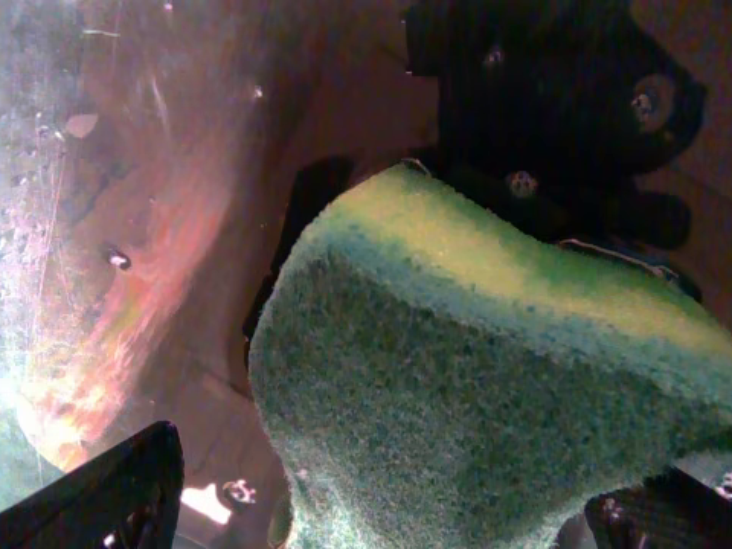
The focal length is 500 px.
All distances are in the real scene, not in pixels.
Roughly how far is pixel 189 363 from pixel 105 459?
32 mm

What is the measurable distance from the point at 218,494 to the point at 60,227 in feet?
0.23

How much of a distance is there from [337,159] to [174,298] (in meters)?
0.04

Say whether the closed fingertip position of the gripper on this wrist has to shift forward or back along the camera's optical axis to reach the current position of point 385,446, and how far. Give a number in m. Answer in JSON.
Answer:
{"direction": "back", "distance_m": 0.023}

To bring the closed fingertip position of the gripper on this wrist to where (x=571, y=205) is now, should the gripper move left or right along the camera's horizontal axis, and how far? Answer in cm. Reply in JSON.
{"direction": "right", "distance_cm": 3.0}

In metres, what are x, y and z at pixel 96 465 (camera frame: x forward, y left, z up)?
(0.074, 0.040, -0.028)

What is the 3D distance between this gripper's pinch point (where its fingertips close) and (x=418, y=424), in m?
0.03

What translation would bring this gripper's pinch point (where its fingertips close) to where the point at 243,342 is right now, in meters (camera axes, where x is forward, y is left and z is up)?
(0.006, 0.027, 0.020)

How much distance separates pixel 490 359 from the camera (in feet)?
0.20

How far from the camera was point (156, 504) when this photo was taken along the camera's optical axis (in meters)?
0.09

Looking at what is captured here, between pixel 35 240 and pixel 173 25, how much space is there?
0.05 m

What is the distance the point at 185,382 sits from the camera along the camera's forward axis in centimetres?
10.9

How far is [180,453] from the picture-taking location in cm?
10.0

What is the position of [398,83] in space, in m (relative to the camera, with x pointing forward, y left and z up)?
(0.074, -0.005, 0.029)

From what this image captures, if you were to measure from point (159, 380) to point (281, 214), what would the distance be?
0.168ft

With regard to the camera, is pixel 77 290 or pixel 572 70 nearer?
pixel 572 70

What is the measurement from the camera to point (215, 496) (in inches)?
4.80

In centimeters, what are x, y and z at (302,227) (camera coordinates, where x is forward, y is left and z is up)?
(8.7, 1.1, 0.8)

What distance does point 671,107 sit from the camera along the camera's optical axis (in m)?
0.07

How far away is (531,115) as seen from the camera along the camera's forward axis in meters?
0.07

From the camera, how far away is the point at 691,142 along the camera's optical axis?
0.07m

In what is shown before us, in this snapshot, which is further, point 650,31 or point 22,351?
point 22,351

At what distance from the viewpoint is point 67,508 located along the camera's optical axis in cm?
6.3

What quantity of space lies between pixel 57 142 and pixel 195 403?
0.06 meters
